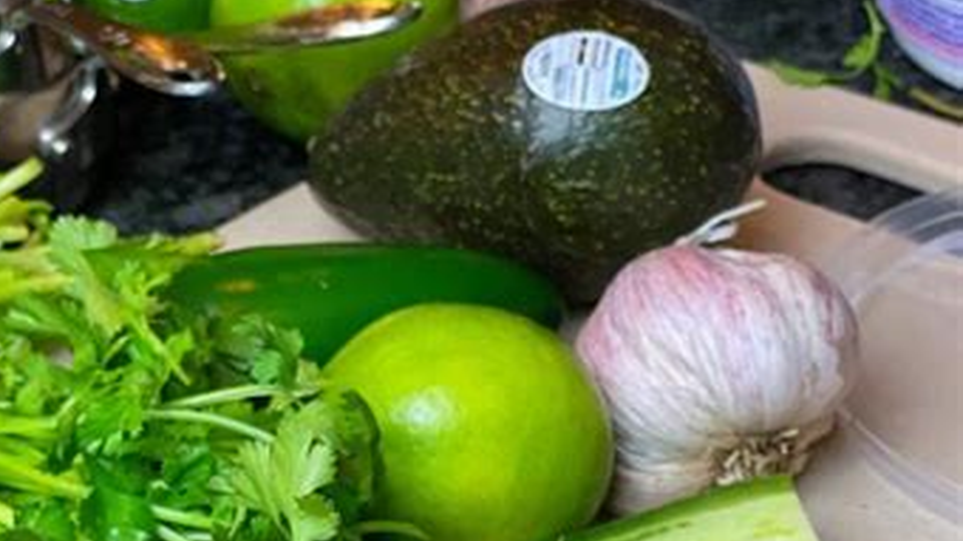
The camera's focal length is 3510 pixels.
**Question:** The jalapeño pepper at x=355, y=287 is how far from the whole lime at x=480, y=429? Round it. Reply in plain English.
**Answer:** Measured in 3D, the distance from the whole lime at x=480, y=429 to the jalapeño pepper at x=355, y=287 is 7 centimeters.

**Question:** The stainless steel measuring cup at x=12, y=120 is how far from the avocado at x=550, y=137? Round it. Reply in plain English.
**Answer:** Measured in 3D, the distance from the avocado at x=550, y=137 to the stainless steel measuring cup at x=12, y=120 is 13 centimeters.

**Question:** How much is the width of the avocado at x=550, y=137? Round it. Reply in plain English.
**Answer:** The true width of the avocado at x=550, y=137 is 7 centimeters.

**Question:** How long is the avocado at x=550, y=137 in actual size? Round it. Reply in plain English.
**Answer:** The physical length of the avocado at x=550, y=137 comes to roughly 10 centimeters.

